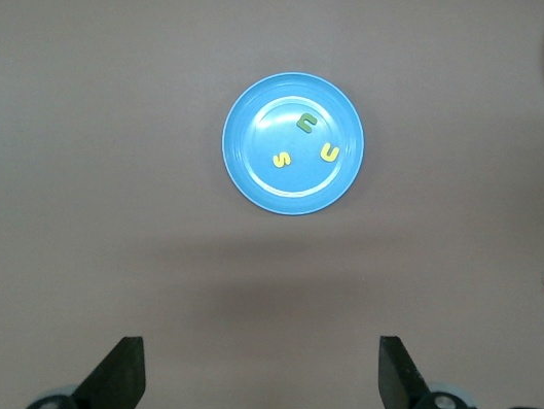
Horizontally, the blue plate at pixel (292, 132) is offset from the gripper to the right.
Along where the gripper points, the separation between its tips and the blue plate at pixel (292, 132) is 42 centimetres.
